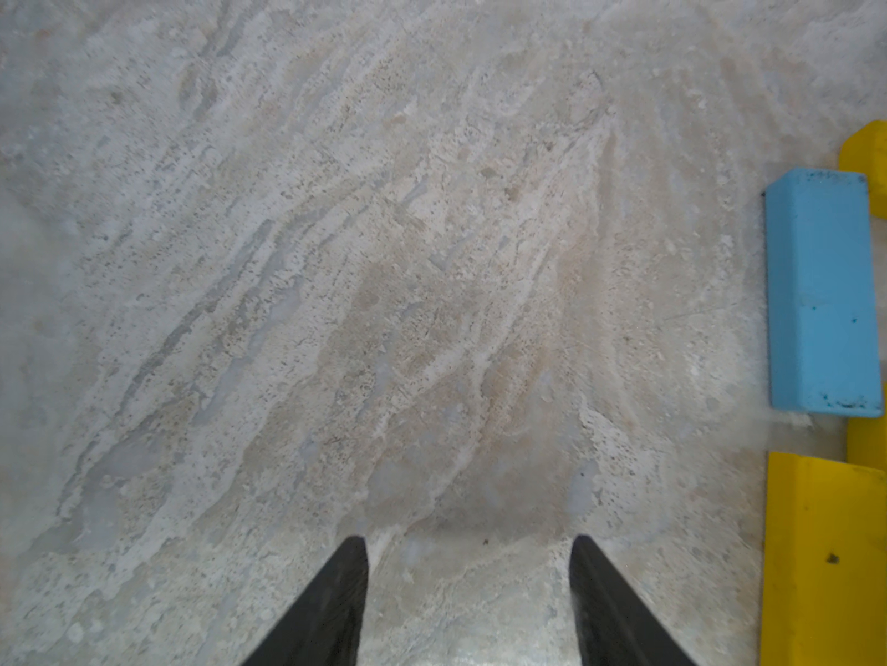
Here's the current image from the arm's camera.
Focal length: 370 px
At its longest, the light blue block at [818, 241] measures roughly 86 mm.
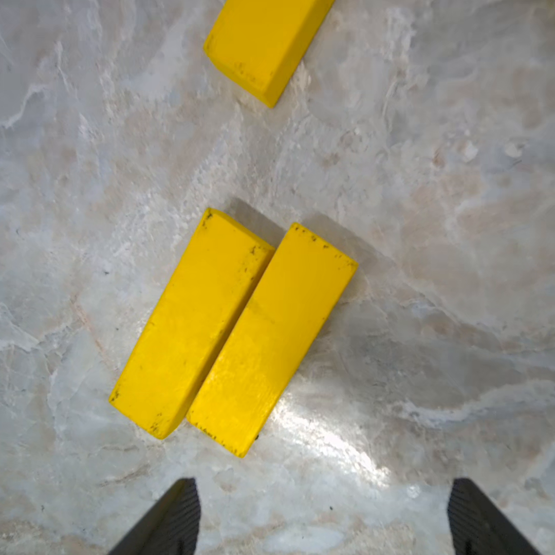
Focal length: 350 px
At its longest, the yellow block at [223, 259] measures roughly 90 mm.
